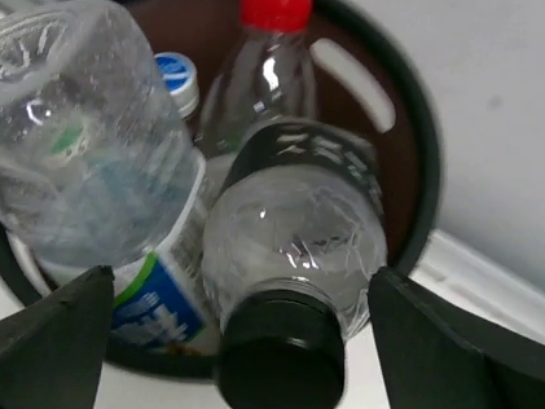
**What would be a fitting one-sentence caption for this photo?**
A robot gripper reaches toward clear plastic containers piled in a round bin.

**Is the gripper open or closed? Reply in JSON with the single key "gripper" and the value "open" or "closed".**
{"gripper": "open"}

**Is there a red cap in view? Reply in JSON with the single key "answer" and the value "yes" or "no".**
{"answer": "yes"}

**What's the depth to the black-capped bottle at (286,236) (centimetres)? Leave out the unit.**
15.8

